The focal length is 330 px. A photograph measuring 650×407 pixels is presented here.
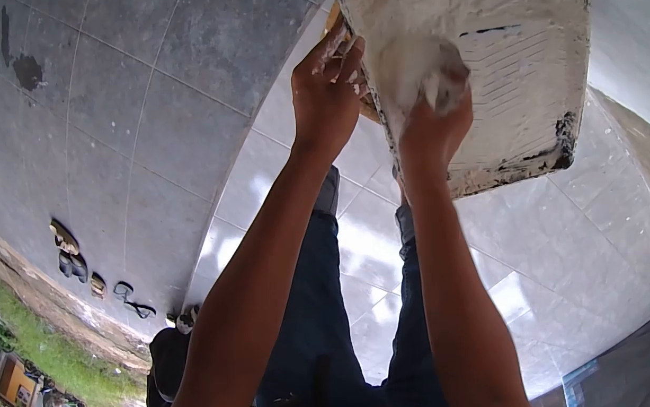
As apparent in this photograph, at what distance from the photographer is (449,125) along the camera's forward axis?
0.287 m

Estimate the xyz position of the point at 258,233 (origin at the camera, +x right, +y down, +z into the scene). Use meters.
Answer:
(-0.061, 0.026, 0.292)

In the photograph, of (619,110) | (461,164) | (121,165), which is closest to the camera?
(461,164)

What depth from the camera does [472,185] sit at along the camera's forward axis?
46.1 centimetres

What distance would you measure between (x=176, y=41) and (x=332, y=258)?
80.0cm

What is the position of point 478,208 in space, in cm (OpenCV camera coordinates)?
(53.0, 1.6, 103.9)

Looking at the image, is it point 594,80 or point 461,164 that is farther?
point 594,80

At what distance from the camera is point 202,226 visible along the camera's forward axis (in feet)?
4.181

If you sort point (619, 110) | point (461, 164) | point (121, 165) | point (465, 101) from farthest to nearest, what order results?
point (121, 165) > point (619, 110) > point (461, 164) > point (465, 101)

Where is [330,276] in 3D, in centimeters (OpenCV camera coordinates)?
(0.9, 12.8, 56.2)

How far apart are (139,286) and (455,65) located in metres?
1.896

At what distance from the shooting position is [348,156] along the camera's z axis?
96.9 cm

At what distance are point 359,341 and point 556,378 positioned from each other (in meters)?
2.067

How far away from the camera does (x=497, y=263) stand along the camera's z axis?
1.194 m

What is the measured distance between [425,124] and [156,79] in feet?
3.178

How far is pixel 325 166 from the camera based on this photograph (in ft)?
0.992

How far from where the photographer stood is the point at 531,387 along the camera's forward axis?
2037 mm

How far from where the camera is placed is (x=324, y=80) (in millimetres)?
282

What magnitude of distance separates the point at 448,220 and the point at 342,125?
137 millimetres

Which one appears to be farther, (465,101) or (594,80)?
(594,80)

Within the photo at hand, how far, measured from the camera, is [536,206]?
3.288ft

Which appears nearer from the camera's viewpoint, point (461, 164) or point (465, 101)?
point (465, 101)

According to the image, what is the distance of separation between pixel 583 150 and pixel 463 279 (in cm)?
94.3
